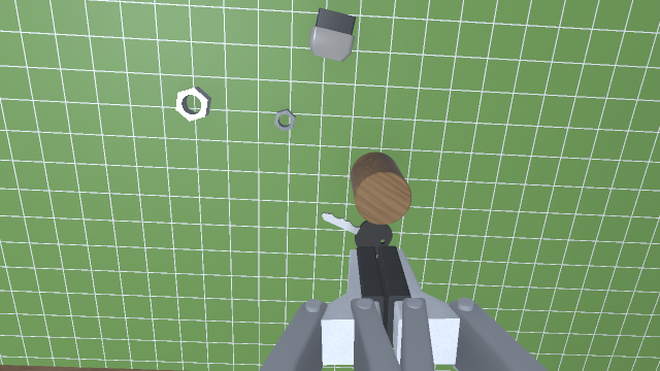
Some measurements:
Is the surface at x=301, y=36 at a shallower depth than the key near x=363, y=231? Yep.
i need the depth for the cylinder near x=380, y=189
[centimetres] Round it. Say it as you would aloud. Twenty-five centimetres.
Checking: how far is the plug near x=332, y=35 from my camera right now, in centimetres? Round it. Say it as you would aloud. Twenty-six centimetres.
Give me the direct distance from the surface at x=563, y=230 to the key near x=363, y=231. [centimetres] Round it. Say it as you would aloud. Fifteen centimetres.
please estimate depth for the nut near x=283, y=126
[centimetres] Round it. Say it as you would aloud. Twenty-eight centimetres.
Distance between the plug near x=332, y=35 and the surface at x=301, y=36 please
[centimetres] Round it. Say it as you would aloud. Two centimetres.
